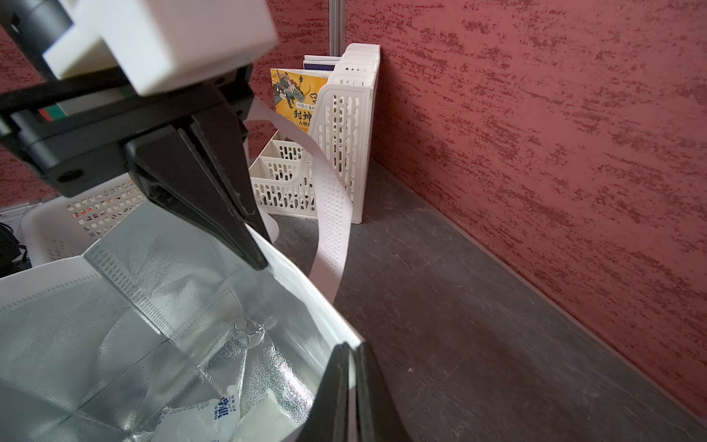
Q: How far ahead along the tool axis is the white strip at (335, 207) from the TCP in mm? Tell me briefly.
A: About 64 mm.
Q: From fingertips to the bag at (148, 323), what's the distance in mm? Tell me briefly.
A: Estimated at 249 mm.
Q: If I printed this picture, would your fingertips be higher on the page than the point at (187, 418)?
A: Yes.
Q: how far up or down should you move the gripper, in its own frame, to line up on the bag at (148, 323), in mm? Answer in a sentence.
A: Move 107 mm down.
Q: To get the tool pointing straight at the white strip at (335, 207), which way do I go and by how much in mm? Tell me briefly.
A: Just 9 mm left and 30 mm up.
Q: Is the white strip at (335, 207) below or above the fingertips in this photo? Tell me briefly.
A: The white strip at (335, 207) appears above the fingertips in the photo.
